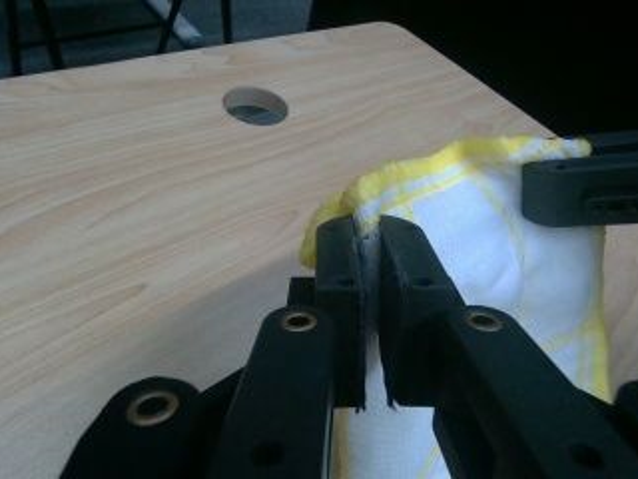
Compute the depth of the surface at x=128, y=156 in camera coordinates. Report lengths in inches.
Around 10.6in.
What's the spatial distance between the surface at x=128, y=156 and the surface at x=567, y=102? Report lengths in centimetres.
Around 65.0cm.
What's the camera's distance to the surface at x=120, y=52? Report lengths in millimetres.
Around 1325mm.
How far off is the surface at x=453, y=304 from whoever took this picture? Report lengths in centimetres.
Around 7.4cm.
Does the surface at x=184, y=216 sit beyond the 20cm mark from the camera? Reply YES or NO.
YES.
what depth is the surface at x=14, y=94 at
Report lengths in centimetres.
Around 28.1cm.
